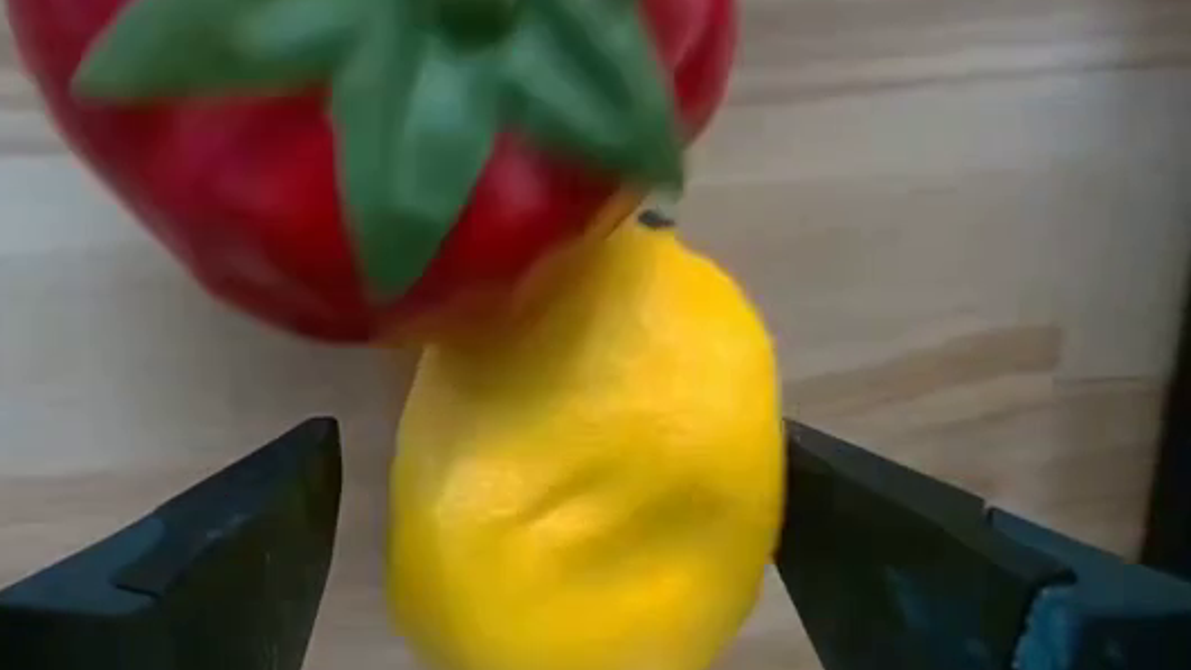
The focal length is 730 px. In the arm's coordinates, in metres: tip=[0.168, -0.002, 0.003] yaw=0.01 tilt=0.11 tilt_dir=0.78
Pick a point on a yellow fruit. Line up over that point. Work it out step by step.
Yellow fruit: at (589, 475)
Spot straight below the gripper: (560, 445)
Offset right in the image: about -0.002 m
Offset up in the image: about 0.010 m, ignoring height (the point only appears below the landing spot because of the viewpoint)
Image right, in the arm's axes = (cos(yaw), sin(yaw)) = (cos(0.01), sin(0.01)) = (1.000, 0.010)
Image up, in the arm's axes = (-sin(yaw), cos(yaw)) = (-0.010, 1.000)
Move = offset right * image right + offset up * image up = -0.002 * (1.000, 0.010) + 0.010 * (-0.010, 1.000) = (-0.002, 0.010) m
New position = tip + move = (0.168, -0.002) + (-0.002, 0.010) = (0.166, 0.008) m
Distance to move = sqrt((-0.002)^2 + 0.010^2) = 0.010 m
Lined up to begin with (within 0.02 m)? 0.010 < 0.02, so yes
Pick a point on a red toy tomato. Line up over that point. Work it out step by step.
Red toy tomato: at (378, 106)
Spot straight below the gripper: (560, 445)
Offset right in the image: about -0.022 m
Offset up in the image: about 0.048 m
Image right, in the arm's axes = (cos(yaw), sin(yaw)) = (cos(0.01), sin(0.01)) = (1.000, 0.010)
Image up, in the arm's axes = (-sin(yaw), cos(yaw)) = (-0.010, 1.000)
Move = offset right * image right + offset up * image up = -0.022 * (1.000, 0.010) + 0.048 * (-0.010, 1.000) = (-0.022, 0.048) m
New position = tip + move = (0.168, -0.002) + (-0.022, 0.048) = (0.146, 0.046) m
Distance to move = sqrt((-0.022)^2 + 0.048^2) = 0.053 m
Lined up to begin with (within 0.02 m)? 0.053 >= 0.02, so no
